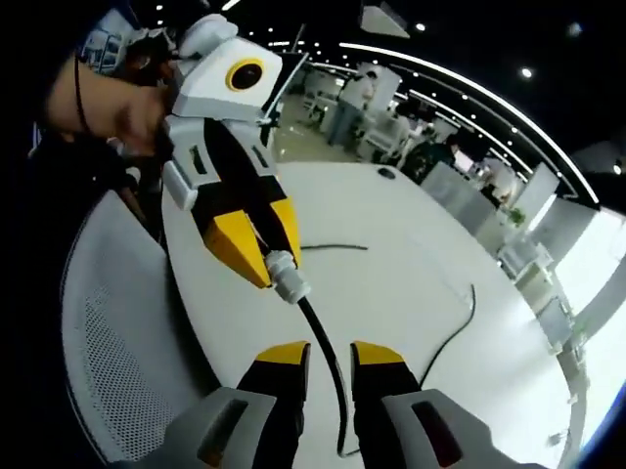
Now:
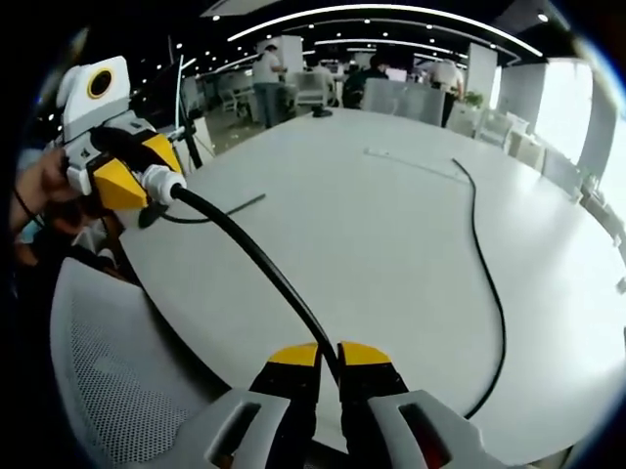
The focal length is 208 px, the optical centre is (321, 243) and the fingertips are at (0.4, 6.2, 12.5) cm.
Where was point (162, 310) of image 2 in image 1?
[181, 290]
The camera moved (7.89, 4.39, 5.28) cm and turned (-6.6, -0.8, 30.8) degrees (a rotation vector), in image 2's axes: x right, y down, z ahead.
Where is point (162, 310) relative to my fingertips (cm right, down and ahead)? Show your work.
Same point in image 1: (181, 290)
Lens distortion: too large to triangulate
Depth ~ 22.8 cm
Right of the camera ~ -23.5 cm
Down from the camera ~ 9.9 cm
From the fingertips = (right, down, depth) - fingertips = (-23.5, 9.9, 22.8) - (0.4, 6.2, 12.5) = (-23.9, 3.7, 10.3) cm
Between the fingers? no
